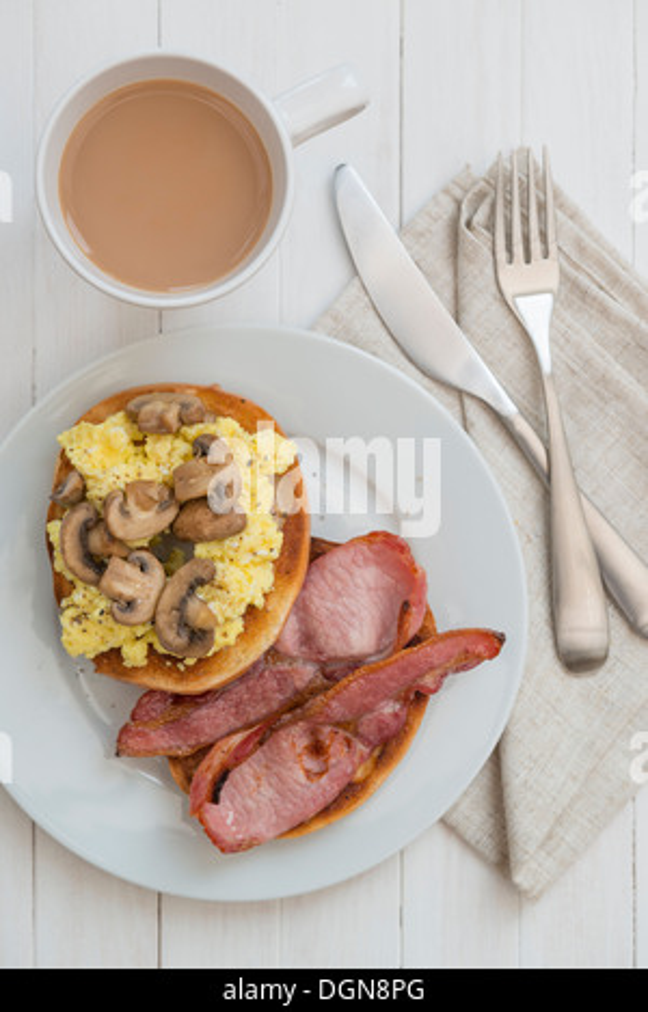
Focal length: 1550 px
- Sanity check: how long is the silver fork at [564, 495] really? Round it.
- Around 21 centimeters, longest side.
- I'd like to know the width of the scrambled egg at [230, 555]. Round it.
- Roughly 9 centimeters.
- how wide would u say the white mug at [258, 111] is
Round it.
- Looks like 8 centimeters.
